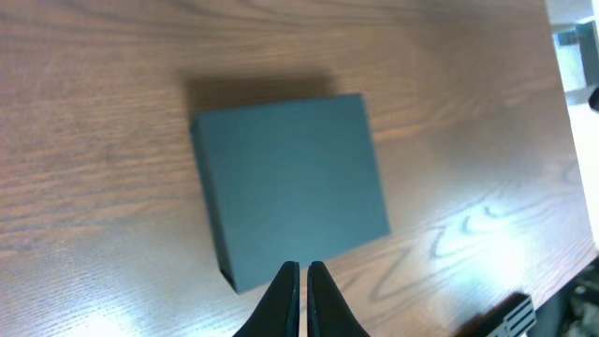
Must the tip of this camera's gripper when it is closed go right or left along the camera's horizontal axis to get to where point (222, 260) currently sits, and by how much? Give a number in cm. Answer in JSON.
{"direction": "left", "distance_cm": 8.9}

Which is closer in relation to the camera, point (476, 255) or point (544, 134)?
point (476, 255)

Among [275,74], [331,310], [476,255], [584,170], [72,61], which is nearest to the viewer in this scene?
[331,310]

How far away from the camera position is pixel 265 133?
0.325m

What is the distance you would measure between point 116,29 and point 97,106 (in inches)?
3.64

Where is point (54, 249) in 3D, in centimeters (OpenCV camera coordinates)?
(-25.4, 8.2, 30.8)

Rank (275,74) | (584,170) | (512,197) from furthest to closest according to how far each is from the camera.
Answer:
1. (584,170)
2. (512,197)
3. (275,74)

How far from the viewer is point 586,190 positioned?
30.37 inches

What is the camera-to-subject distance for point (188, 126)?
14.62 inches

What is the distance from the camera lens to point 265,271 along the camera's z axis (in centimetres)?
31.5

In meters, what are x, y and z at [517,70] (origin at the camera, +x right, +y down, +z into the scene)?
(0.484, -0.222, 0.677)

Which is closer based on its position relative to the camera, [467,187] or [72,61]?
[72,61]

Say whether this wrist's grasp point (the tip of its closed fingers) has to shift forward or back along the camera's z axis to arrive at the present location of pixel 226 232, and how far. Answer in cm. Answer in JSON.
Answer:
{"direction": "forward", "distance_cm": 20.6}

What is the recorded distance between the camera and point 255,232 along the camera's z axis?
313mm

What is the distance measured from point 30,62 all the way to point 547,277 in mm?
970

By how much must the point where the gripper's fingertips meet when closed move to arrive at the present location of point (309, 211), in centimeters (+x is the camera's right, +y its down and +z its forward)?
(0.9, 1.3, 24.6)

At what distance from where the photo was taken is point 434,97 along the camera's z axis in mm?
557

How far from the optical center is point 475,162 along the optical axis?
0.596 m

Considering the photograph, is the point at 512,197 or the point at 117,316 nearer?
the point at 117,316

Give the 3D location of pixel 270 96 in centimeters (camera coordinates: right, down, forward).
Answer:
(-4.4, -10.0, 42.0)

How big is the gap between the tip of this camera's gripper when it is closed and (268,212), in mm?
228

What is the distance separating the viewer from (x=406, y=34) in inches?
21.16

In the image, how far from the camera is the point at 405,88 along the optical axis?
52.8cm

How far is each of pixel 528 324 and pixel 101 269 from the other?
75.9cm

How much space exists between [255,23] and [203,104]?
0.452 feet

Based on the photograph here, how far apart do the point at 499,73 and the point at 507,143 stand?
5.99 inches

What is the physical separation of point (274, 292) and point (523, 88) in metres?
0.824
